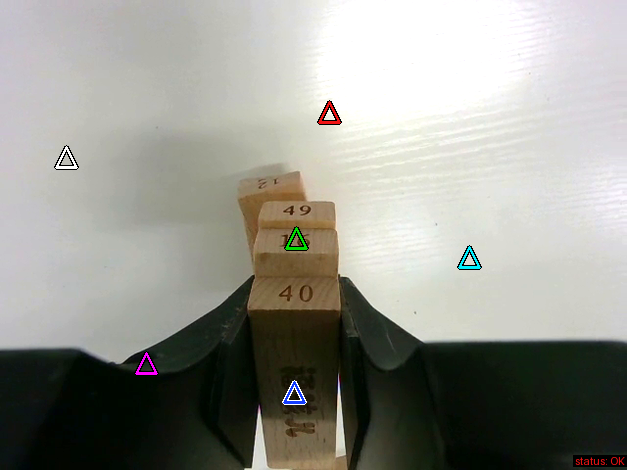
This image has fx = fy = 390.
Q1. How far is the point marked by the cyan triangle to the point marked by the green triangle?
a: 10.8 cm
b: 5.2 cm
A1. a

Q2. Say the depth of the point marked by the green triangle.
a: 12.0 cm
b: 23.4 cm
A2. a

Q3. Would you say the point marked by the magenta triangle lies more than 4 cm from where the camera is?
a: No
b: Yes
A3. b

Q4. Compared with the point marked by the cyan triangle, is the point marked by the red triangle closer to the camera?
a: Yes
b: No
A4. a

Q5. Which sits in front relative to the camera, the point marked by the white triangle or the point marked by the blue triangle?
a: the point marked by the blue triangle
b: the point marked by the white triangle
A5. a

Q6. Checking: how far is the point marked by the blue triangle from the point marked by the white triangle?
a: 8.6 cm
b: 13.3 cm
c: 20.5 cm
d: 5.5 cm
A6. b

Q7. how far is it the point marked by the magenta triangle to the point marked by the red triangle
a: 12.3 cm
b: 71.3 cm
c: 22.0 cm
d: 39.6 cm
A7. a

